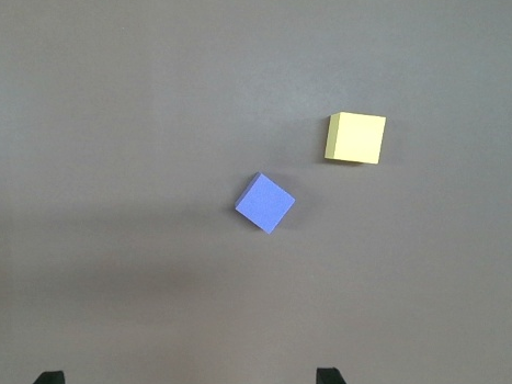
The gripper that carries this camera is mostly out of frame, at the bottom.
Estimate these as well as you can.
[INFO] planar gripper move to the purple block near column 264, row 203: 76 mm right and 37 mm up
